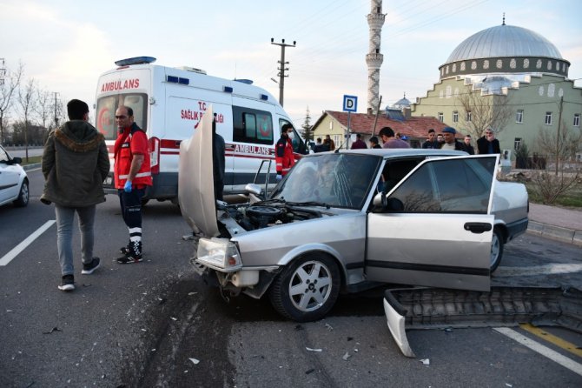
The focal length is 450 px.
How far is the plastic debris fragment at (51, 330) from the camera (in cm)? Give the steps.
Endpoints: (43, 333), (60, 328)
Physical size: about 14.6 cm
Size in the image = sqrt((60 - 43)^2 + (333 - 328)^2) = 18 px
Distance = focal length * physical size / size in the image = 450 * 14.6 / 18 = 365.0 cm
